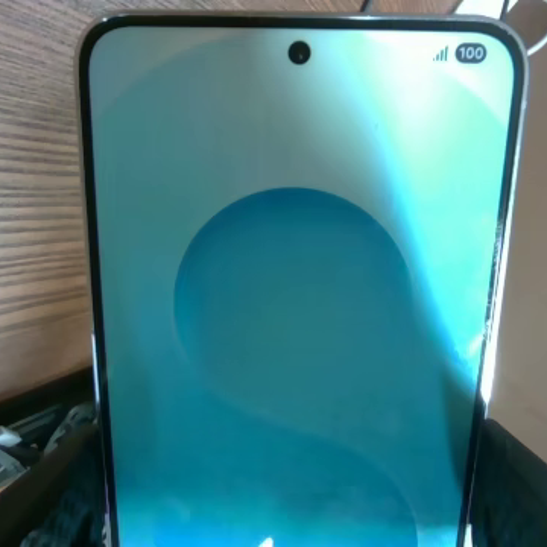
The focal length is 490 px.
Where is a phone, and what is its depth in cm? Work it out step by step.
Pixel: (303, 137)
Opposite edges: (91, 280), (502, 280)
Size in the image = 502 − 91 = 411 px
Actual size ≈ 6.6 cm
Depth = focal length × actual size / size in the image = 490 × 6.6 / 411 = 7.9 cm
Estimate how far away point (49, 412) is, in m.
0.36
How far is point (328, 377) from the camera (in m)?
0.08
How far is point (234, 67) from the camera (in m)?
0.07
